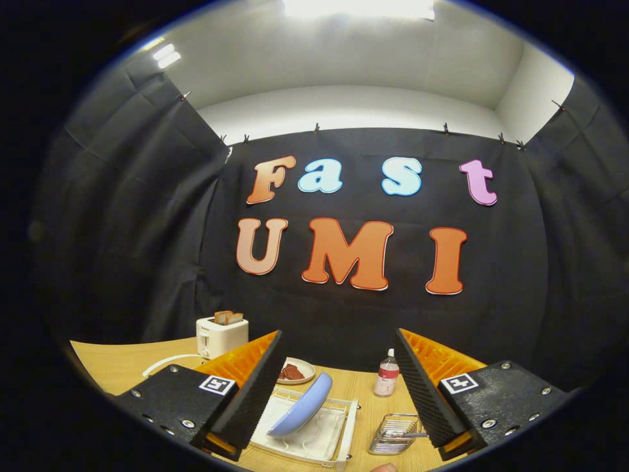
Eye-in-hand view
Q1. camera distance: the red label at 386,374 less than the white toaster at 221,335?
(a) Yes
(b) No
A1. a

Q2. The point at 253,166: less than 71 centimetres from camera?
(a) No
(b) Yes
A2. a

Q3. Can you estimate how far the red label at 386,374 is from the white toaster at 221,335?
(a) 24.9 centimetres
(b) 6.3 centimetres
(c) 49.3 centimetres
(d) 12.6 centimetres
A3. c

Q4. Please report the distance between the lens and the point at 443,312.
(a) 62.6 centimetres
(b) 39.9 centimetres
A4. a

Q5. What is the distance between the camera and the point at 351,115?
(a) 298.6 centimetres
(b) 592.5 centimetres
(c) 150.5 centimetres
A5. c

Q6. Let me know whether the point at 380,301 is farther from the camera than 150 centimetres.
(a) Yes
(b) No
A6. b

